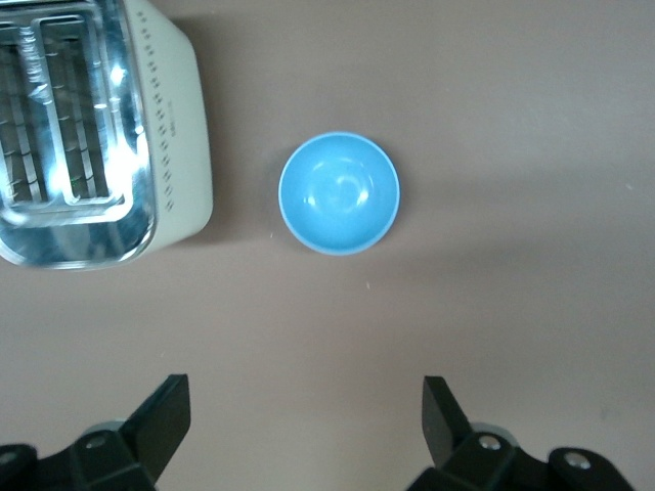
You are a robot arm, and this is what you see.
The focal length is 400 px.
Q: How far ahead, along the approach direction, is the blue bowl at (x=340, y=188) from the gripper fingers?
A: 0.320 m.
Q: From the hand camera, give the blue bowl's vertical offset from the gripper centerline.
A: Up by 0.108 m.
